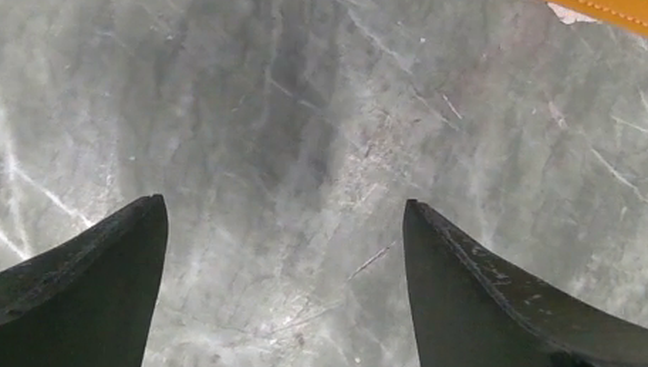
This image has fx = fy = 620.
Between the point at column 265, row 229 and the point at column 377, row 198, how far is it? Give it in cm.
3.8
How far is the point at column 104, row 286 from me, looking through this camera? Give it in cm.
10.7
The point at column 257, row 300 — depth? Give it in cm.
20.8
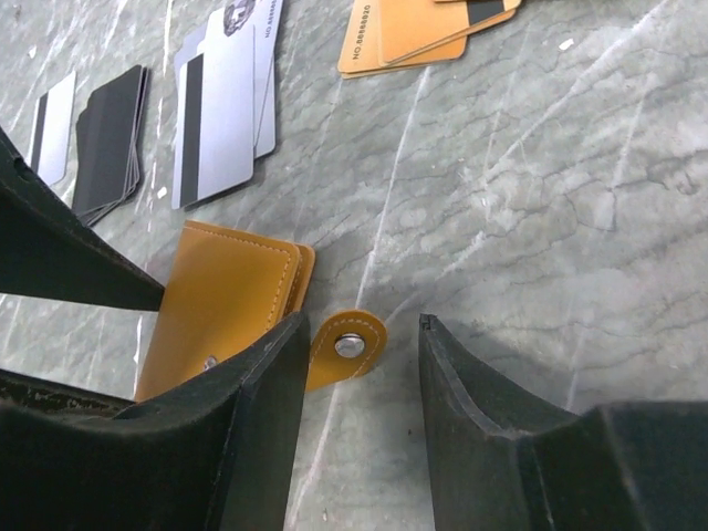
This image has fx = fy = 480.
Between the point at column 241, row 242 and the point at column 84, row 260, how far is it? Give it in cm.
6.2
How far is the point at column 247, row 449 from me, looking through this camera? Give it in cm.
7.8
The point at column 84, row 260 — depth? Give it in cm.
19.0
